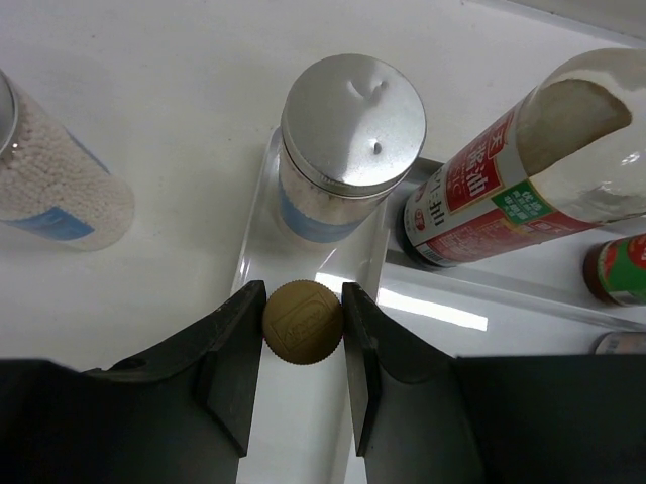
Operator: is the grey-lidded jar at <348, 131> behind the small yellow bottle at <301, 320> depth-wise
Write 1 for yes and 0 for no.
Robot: 1
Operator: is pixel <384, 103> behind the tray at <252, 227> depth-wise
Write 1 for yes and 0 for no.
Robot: 0
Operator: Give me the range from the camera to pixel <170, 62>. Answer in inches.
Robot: Roughly 12.3in.
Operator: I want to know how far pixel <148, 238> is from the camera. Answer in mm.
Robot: Roughly 285mm.
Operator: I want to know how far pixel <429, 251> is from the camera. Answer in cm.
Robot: Roughly 26.1cm.
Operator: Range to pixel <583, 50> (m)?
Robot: Roughly 0.364m.
